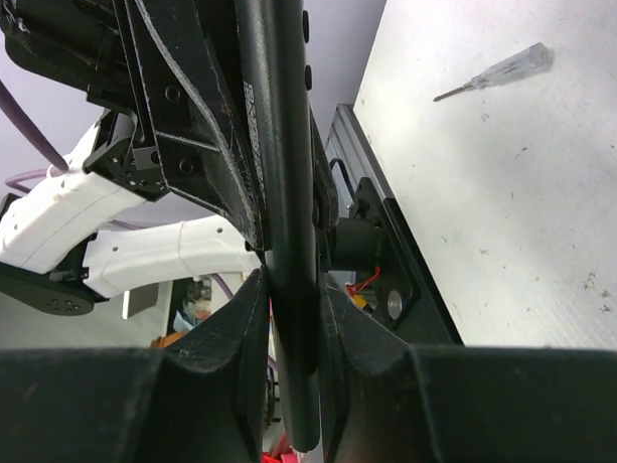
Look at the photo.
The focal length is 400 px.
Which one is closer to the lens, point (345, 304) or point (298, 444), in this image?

point (345, 304)

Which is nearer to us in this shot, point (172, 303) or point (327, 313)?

point (327, 313)

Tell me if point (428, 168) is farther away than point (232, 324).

Yes.

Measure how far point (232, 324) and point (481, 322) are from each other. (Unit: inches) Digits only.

10.1

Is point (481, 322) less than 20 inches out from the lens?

Yes.

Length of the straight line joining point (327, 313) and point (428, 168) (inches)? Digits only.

12.4

